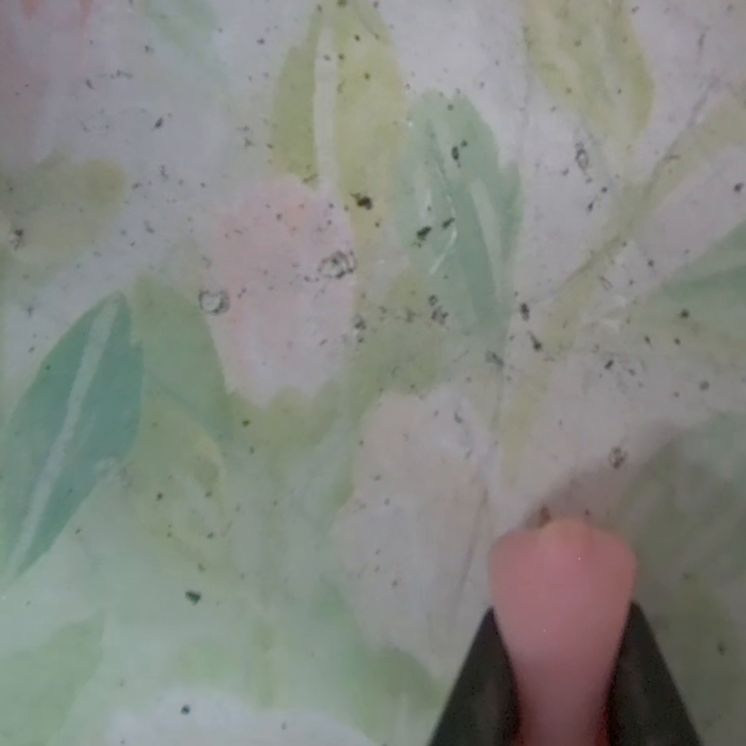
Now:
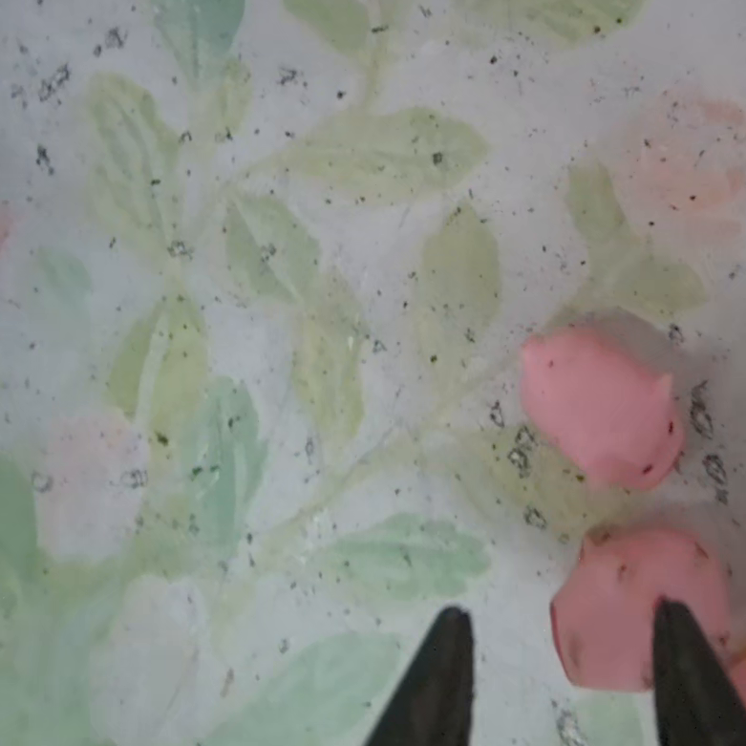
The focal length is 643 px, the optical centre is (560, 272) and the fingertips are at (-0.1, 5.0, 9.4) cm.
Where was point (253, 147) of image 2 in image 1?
out of view
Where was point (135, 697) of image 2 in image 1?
[412, 574]
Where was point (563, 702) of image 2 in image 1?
out of view
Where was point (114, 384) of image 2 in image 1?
[279, 144]
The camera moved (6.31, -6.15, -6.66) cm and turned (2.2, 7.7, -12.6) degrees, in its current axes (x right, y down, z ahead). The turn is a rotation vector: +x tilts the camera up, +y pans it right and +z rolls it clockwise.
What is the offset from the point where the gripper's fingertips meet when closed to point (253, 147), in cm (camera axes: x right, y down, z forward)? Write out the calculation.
Match in image 1: out of view, so can't triangulate
Depth by eye: about 19.4 cm
Right of the camera: about -9.3 cm
Down from the camera: about -3.5 cm
Offset = (right, down, depth) - fingertips = (-9.3, -3.5, 19.4) - (-0.1, 5.0, 9.4) = (-9.2, -8.5, 10.0) cm
Between the fingers? no
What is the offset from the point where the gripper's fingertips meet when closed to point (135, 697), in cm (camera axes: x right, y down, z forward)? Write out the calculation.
Match in image 1: (412, 574)
Lens distortion: small, but non-square pixels can throw off triangulation
Depth by eye: about 17.3 cm
Right of the camera: about -11.5 cm
Down from the camera: about 10.7 cm
Offset = (right, down, depth) - fingertips = (-11.5, 10.7, 17.3) - (-0.1, 5.0, 9.4) = (-11.4, 5.7, 7.9) cm
Between the fingers? no
